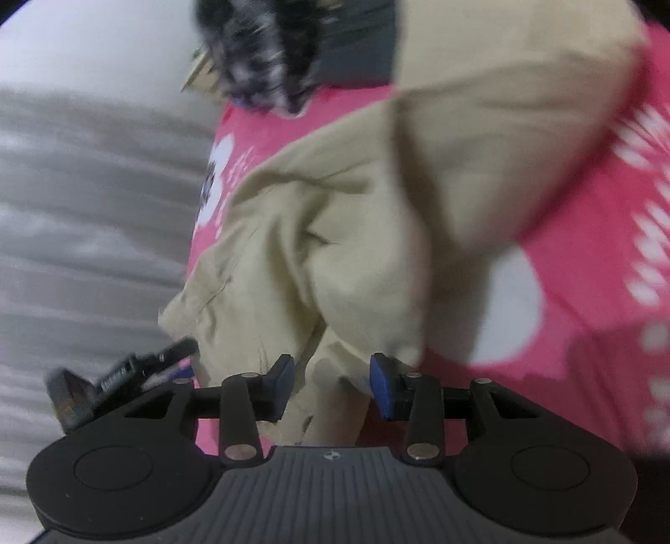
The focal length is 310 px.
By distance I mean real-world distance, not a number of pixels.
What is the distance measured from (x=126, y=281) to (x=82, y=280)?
206mm

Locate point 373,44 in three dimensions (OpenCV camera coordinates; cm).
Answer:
(3.6, -24.1, 23.6)

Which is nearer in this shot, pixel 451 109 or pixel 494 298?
pixel 451 109

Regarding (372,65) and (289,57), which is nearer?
(372,65)

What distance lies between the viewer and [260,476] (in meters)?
0.049

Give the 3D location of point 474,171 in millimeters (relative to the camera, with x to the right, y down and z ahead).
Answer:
(62, -54, 125)

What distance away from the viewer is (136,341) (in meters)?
1.133

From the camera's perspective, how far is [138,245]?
3.745 ft

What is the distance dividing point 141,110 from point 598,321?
5.524 ft

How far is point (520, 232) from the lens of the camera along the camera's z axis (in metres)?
0.149

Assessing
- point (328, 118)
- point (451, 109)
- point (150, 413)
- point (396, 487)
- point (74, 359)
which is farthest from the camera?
point (74, 359)

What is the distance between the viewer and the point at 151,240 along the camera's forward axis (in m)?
1.181

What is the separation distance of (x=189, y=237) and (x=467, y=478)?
1.457 meters

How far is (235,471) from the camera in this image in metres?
0.050

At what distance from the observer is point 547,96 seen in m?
0.092

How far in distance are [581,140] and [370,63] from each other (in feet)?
0.733

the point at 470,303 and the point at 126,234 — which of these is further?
the point at 126,234

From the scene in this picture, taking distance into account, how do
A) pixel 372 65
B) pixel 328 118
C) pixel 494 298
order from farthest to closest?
pixel 328 118 → pixel 372 65 → pixel 494 298

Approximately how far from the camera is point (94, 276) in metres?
1.010

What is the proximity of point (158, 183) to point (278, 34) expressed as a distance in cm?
115.5

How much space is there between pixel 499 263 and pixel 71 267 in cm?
141.5

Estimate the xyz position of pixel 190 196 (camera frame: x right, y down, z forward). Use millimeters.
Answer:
(-678, -432, 1286)

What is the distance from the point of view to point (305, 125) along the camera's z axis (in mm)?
342
